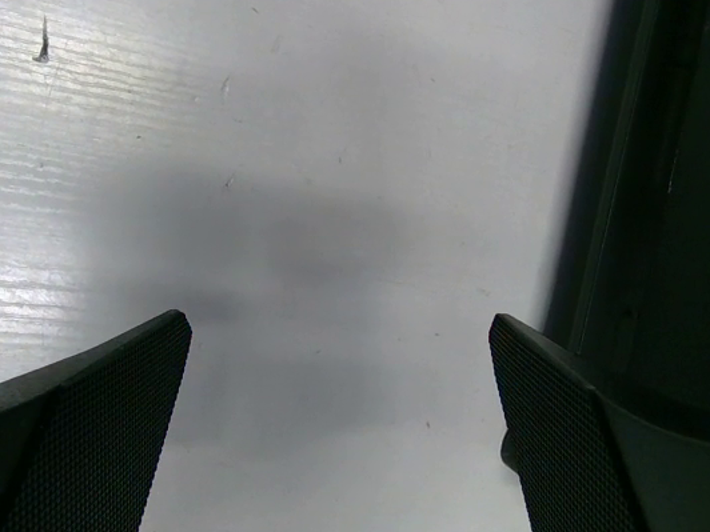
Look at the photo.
| measured depth of the spot at (377, 320) | 25.6 cm. |
| the spot at (634, 82) distance from viewpoint | 23.6 cm. |
| the spot at (240, 135) z distance from camera | 21.3 cm. |
| 3D distance between the spot at (622, 460) and the spot at (240, 135) | 18.2 cm. |
| the spot at (214, 472) farther than the spot at (622, 460) by | 16.6 cm. |
